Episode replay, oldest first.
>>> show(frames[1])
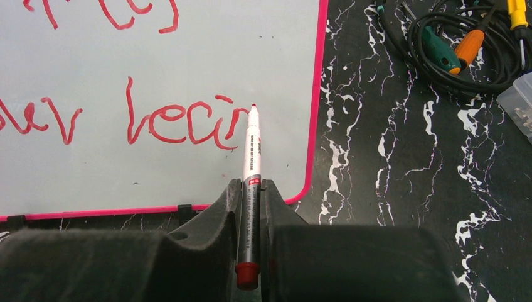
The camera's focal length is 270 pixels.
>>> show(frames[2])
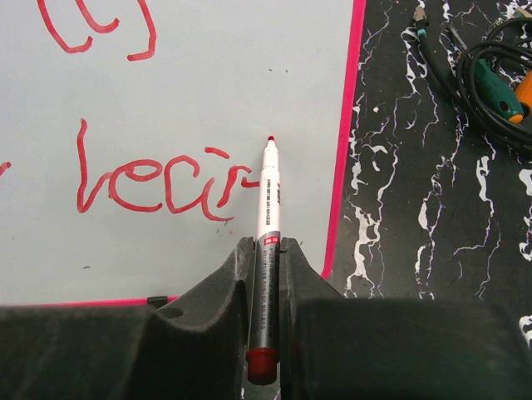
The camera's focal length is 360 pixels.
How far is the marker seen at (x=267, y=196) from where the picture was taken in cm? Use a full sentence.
In camera coordinates, the marker seen at (x=267, y=196) has a depth of 16.4 cm.

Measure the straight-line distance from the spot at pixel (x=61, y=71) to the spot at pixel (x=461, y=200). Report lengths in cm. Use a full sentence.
A string stretched from the spot at pixel (x=61, y=71) to the spot at pixel (x=461, y=200) would measure 33.1 cm.

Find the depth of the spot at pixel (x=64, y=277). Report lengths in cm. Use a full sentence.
The camera depth at the spot at pixel (x=64, y=277) is 23.8 cm.

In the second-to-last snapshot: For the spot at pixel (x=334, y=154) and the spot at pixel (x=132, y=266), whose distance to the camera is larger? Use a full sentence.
Between the spot at pixel (x=334, y=154) and the spot at pixel (x=132, y=266), the more distant from the lens is the spot at pixel (x=334, y=154).

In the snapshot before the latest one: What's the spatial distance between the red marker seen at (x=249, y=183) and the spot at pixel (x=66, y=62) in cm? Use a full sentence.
The real-world distance between the red marker seen at (x=249, y=183) and the spot at pixel (x=66, y=62) is approximately 16.3 cm.

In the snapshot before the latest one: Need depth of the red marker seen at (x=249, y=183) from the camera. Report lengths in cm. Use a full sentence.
Looking through the camera, the red marker seen at (x=249, y=183) is about 14.1 cm away.

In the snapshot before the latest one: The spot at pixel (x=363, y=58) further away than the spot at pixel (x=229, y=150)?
yes

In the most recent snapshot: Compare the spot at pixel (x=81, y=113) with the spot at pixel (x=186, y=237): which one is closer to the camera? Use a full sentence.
Comparing the spot at pixel (x=81, y=113) and the spot at pixel (x=186, y=237), the smaller distance from the camera belongs to the spot at pixel (x=81, y=113).

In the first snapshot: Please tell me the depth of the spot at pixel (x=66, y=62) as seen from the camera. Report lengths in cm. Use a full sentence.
The distance between the lens and the spot at pixel (x=66, y=62) is 19.0 cm.

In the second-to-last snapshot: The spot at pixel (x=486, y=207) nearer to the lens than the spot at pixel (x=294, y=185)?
no

